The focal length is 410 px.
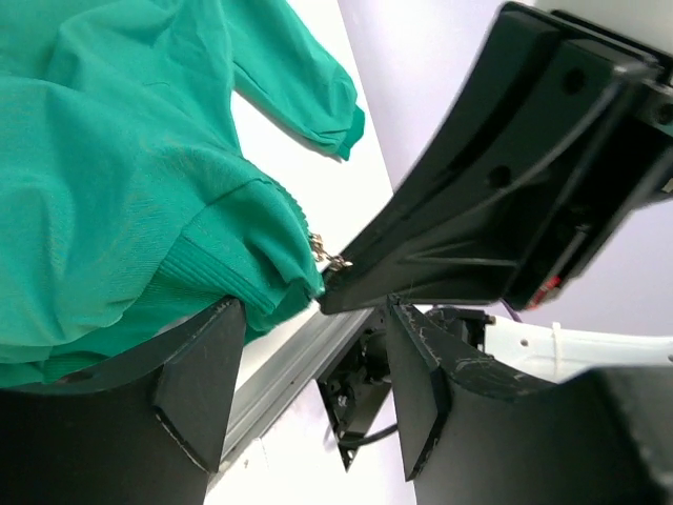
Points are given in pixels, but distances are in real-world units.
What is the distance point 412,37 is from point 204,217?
58.3cm

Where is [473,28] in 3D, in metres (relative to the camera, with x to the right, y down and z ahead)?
(0.202, -0.317, 0.570)

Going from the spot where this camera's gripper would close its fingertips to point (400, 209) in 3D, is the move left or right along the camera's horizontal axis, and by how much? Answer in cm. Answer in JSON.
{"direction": "right", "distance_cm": 3.2}

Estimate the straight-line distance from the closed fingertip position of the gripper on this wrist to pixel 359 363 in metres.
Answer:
0.36

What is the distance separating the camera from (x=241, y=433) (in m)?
0.34

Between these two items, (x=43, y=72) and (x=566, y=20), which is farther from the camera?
(x=43, y=72)

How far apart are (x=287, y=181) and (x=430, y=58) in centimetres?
33.8

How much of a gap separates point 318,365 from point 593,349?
266mm

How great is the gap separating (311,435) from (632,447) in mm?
412

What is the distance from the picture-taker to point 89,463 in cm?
6.0

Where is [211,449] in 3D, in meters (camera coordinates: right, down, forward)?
(-0.031, 0.052, 0.110)

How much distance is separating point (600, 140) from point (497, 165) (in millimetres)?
31

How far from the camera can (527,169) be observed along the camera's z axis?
0.430 ft

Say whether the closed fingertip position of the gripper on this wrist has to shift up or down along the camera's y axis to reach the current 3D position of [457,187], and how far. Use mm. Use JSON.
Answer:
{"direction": "up", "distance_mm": 41}

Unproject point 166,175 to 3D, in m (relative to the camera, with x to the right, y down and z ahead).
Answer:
(-0.056, -0.028, 0.142)

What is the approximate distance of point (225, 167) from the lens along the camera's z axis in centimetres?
14.2

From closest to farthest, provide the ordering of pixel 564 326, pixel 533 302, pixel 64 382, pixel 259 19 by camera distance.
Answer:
pixel 64 382 < pixel 533 302 < pixel 259 19 < pixel 564 326

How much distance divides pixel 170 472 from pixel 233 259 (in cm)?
7.2

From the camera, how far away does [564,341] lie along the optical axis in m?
0.39

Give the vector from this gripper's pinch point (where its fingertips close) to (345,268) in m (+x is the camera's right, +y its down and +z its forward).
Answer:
(0.012, -0.012, 0.010)

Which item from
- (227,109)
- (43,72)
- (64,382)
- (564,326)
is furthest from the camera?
(564,326)

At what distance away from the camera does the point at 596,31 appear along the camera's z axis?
129 millimetres

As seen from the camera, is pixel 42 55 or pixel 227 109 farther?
pixel 227 109

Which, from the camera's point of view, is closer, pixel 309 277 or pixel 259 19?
pixel 309 277

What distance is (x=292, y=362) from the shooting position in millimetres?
405

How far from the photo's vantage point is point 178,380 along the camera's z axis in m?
0.09

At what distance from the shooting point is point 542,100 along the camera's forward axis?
0.419 ft
